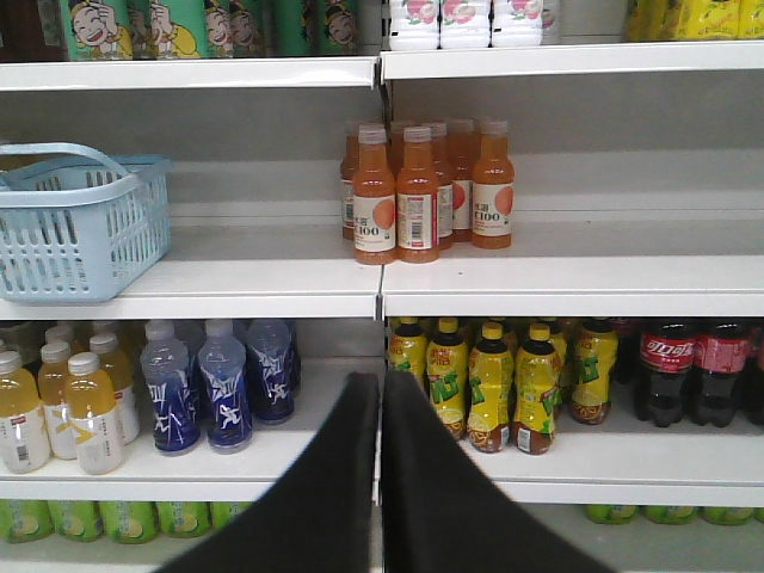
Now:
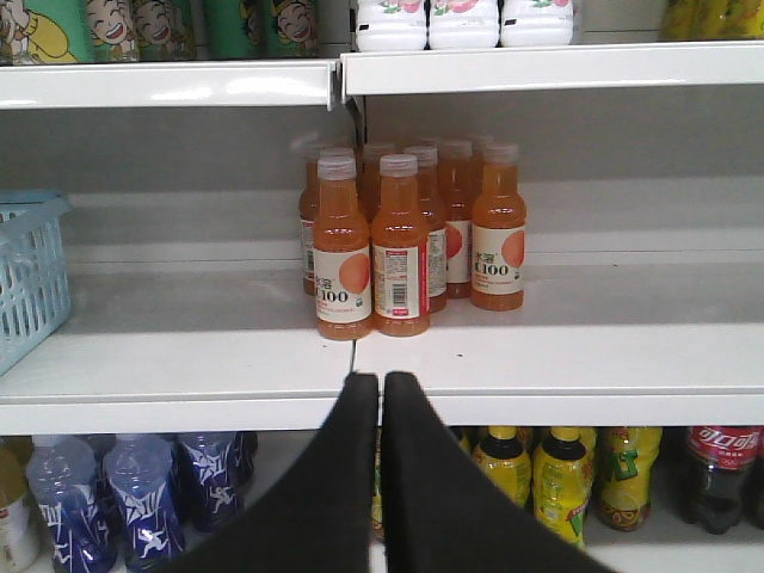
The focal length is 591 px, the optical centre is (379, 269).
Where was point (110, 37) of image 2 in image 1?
[217, 41]
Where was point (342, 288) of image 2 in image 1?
[374, 224]
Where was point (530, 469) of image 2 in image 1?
[513, 364]
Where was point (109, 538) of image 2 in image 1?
[195, 419]
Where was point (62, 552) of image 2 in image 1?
[163, 422]
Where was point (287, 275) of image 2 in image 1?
[328, 227]
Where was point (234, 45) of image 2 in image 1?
[296, 46]
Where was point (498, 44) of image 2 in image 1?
[489, 45]
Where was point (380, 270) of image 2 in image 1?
[402, 212]
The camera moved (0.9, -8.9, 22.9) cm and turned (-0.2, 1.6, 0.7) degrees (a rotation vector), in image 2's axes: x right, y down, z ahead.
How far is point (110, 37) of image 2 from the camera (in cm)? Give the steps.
In image 1: (217, 41)
Lens distortion: small
Without the rotation = (217, 41) rotated by (0.2, -1.6, -0.7) degrees = (196, 39)
Shift in x = 196 - 110 = 86 px
Pixels from centre = 196 - 379 = -183 px
Depth = (focal length × move right - pixels from centre × move ahead) / shift = (591 × 0.9 - (-183) × 22.9) / 86 = (531.9 - (-4190.7)) / 86 = 4722.6 / 86 = 54.9 cm
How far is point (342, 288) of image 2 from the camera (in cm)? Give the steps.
In image 1: (374, 224)
Lens distortion: small
Without the rotation = (374, 224) rotated by (0.2, -1.6, -0.7) degrees = (357, 222)
Shift in y = 222 - 288 = -66 px
Pixels from centre = 222 - 269 = -47 px
Depth = (focal length × move down - pixels from centre × move ahead) / shift = (591 × (-8.9) - (-47) × 22.9) / (-66) = (-5259.9 - (-1076.3)) / (-66) = -4183.6 / (-66) = 63.4 cm
